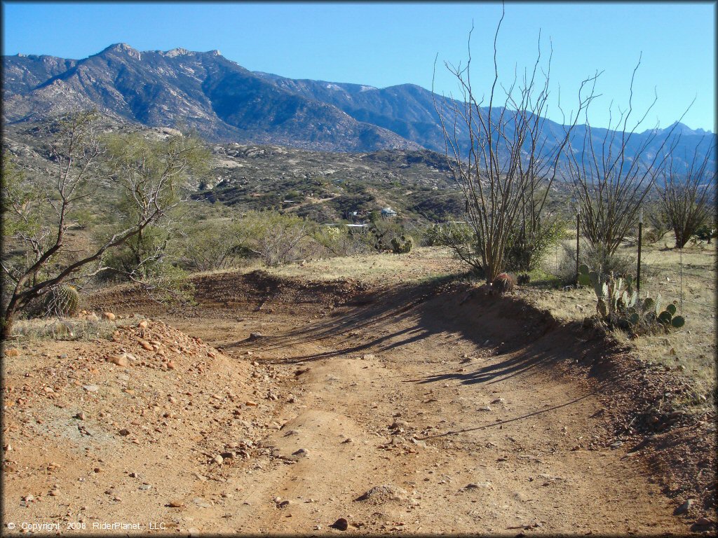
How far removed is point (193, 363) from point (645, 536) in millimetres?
6212

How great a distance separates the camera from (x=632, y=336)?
26.7 ft

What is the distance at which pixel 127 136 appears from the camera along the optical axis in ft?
58.7

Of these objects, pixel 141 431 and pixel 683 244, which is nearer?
pixel 141 431

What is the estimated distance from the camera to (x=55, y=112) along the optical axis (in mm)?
8758

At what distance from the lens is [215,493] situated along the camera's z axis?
5.14 meters

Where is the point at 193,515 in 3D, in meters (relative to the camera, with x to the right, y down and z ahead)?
(-1.35, 2.02, 4.61)

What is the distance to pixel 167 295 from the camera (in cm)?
950

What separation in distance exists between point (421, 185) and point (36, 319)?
52.0 meters

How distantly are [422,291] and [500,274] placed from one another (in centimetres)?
208

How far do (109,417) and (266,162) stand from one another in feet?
214

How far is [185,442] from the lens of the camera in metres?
6.14

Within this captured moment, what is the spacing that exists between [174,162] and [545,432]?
6920mm

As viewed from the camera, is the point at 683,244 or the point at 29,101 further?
the point at 29,101

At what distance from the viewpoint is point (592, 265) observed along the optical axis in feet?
42.3

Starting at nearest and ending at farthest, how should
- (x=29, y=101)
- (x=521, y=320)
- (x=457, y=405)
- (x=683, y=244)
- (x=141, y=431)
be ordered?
1. (x=141, y=431)
2. (x=457, y=405)
3. (x=521, y=320)
4. (x=683, y=244)
5. (x=29, y=101)

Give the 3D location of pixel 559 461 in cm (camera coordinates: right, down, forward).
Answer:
(200, 192, 560)

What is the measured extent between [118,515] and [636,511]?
4055mm

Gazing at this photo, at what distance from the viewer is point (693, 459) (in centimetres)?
491

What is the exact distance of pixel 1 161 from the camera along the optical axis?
875cm

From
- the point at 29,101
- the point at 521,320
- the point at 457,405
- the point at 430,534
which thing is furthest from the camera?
the point at 29,101

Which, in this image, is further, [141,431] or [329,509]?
[141,431]

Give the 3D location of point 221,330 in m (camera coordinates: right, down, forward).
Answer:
(-3.28, 1.46, 13.42)
